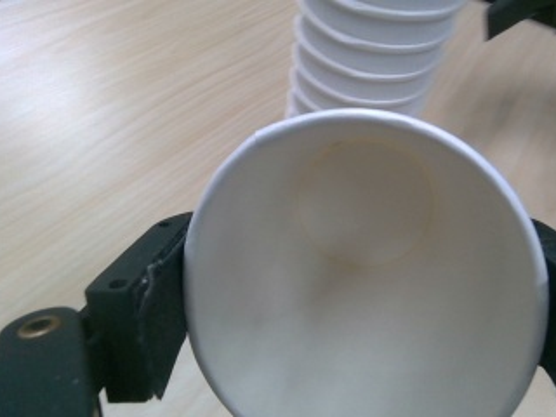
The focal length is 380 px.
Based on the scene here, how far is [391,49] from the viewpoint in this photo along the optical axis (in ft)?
0.532

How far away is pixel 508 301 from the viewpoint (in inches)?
2.82

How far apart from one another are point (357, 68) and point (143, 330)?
0.495 ft

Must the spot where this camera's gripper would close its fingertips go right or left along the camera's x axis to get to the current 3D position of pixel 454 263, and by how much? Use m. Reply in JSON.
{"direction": "right", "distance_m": 0.025}

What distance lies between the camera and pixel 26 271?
0.219 metres

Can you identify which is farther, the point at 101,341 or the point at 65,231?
the point at 65,231

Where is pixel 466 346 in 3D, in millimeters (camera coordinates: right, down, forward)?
(42, 30, 80)

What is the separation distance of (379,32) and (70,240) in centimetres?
20.5

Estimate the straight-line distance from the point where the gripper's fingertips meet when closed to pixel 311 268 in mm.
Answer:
14

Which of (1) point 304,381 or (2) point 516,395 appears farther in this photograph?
(1) point 304,381

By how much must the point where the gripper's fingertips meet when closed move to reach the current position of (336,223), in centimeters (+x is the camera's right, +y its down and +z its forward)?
(0.0, -0.3, 1.0)

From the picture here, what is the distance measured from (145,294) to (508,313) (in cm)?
6.9

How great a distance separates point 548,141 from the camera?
0.325 m

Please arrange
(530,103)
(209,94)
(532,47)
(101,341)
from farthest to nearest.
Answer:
(532,47), (530,103), (209,94), (101,341)

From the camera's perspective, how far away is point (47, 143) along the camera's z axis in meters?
0.279

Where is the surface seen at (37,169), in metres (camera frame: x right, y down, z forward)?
(-0.160, -0.026, 0.264)

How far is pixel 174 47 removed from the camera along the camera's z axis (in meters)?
0.367

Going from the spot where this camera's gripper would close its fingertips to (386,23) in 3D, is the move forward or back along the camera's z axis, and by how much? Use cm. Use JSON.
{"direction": "forward", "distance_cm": 4.4}

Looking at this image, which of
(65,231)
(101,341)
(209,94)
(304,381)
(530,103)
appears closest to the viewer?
(101,341)

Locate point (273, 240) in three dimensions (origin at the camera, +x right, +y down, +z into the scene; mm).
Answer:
(-1, 9, 107)

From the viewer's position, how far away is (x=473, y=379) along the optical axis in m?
0.075

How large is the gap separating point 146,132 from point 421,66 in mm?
204

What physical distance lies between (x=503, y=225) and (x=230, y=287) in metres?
0.061

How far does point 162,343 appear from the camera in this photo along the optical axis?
0.238 feet

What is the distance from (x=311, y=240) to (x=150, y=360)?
0.222 feet

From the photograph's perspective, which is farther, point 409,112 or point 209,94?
point 209,94

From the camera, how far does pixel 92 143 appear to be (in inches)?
11.09
